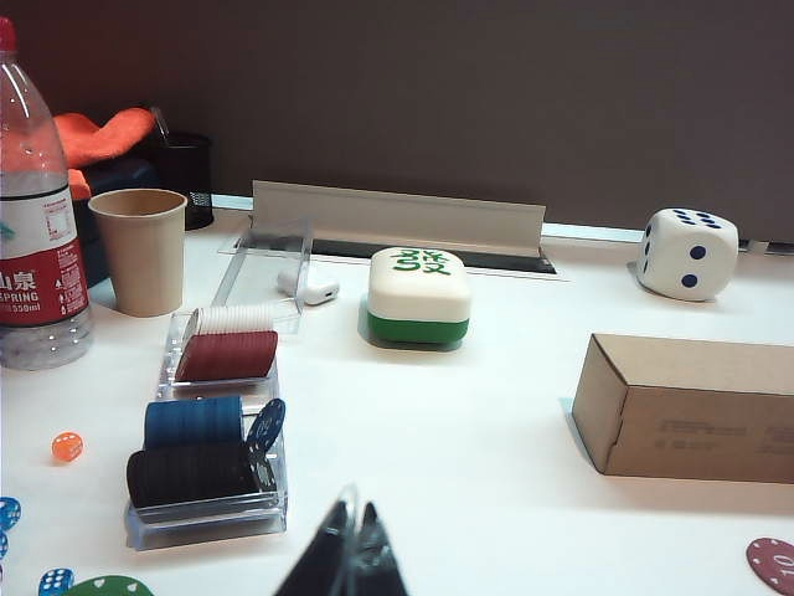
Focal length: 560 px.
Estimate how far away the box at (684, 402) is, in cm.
36.8
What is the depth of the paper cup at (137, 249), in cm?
48.1
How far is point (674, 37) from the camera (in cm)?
65.3
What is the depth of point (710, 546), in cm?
31.2
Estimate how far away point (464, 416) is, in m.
0.399
